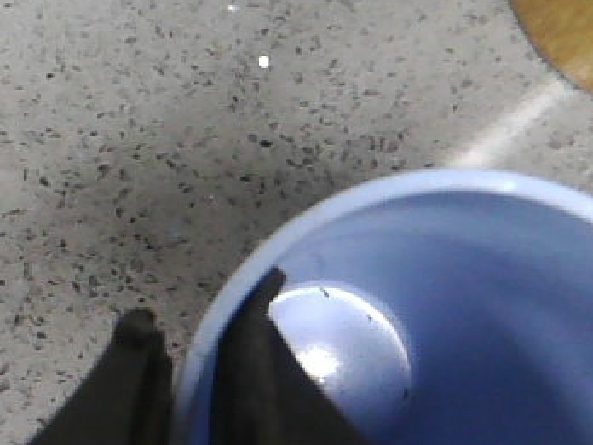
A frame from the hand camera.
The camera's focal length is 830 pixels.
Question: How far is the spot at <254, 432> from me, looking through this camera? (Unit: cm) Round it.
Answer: Around 9cm.

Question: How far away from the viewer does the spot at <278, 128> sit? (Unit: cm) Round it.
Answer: Around 23cm.

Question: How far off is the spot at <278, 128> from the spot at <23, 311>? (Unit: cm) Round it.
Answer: Around 8cm.

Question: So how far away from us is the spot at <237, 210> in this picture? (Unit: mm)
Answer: Around 225mm.

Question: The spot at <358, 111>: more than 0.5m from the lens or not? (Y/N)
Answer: N.

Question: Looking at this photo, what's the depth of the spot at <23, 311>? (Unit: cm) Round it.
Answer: Around 22cm.

